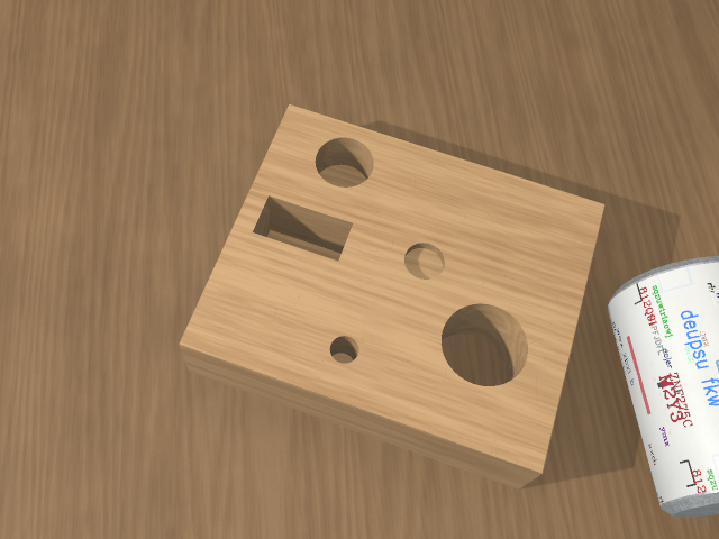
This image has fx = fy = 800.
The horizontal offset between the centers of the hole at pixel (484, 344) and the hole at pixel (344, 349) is 3 inches.
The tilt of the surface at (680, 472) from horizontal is 68 degrees.
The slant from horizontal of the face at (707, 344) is 26 degrees.
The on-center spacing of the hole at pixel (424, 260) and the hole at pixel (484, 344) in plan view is 2 inches.
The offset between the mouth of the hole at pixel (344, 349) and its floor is 1 inch.
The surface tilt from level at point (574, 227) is 0 degrees.
